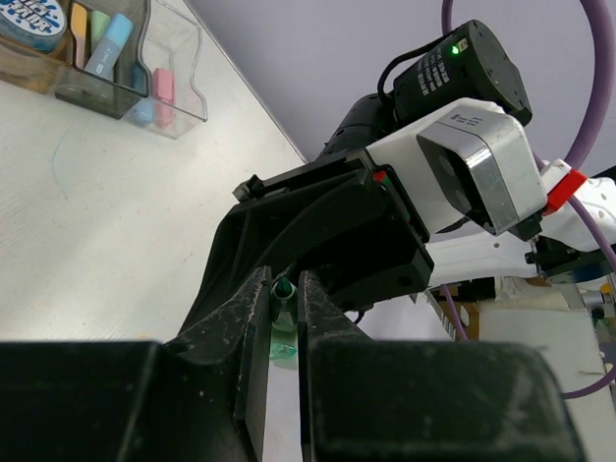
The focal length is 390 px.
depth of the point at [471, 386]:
3.2 cm
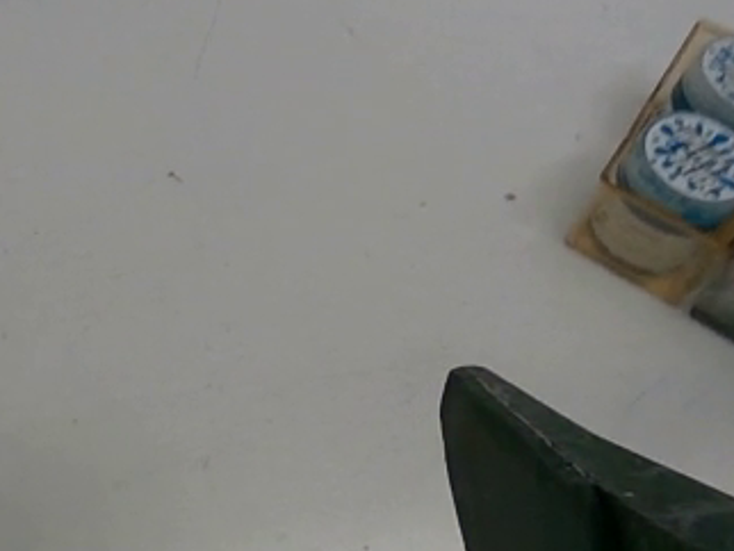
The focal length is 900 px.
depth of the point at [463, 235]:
54.8 cm
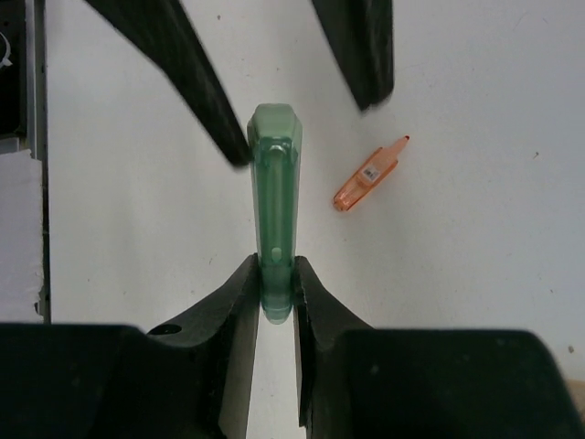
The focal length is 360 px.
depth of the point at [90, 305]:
33.9 cm
